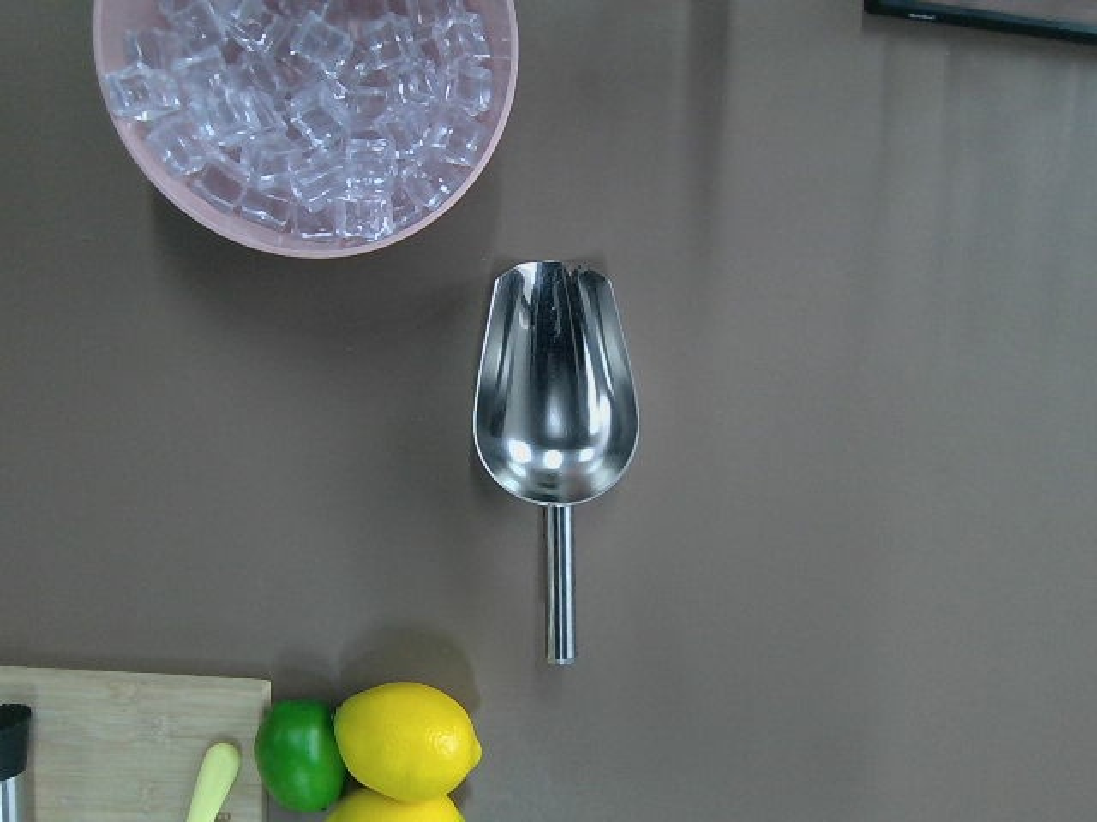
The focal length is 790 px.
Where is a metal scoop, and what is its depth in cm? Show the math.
Location: (554, 415)
Opposite edges: (555, 262), (555, 663)
Size in the image = 663 - 262 = 401 px
Real size: about 23.8 cm
Depth = focal length * real size / size in the image = 790 * 23.8 / 401 = 46.9 cm
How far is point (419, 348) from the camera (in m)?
0.49
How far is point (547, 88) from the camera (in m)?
0.48
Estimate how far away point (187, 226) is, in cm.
47.2
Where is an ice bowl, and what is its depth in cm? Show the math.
Location: (398, 158)
Opposite edges: (117, 129), (503, 129)
Size in the image = 503 - 117 = 386 px
Real size: about 18.2 cm
Depth = focal length * real size / size in the image = 790 * 18.2 / 386 = 37.2 cm
